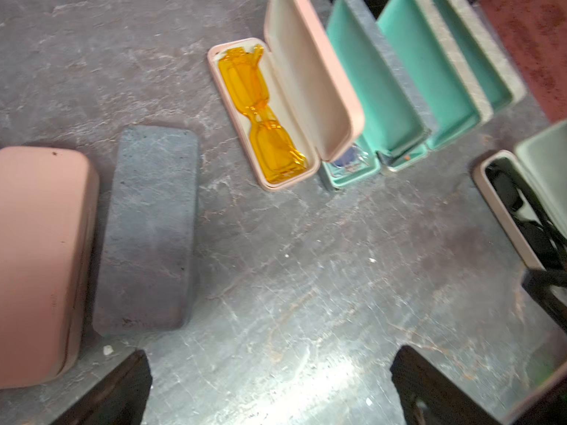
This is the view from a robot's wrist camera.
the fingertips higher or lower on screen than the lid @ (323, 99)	lower
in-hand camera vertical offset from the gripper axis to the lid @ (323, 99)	7.7cm up
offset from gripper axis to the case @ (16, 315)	17.8cm left; 4.5cm down
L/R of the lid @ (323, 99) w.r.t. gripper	right
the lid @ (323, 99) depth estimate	23.4cm
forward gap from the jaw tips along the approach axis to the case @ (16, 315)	6.3cm
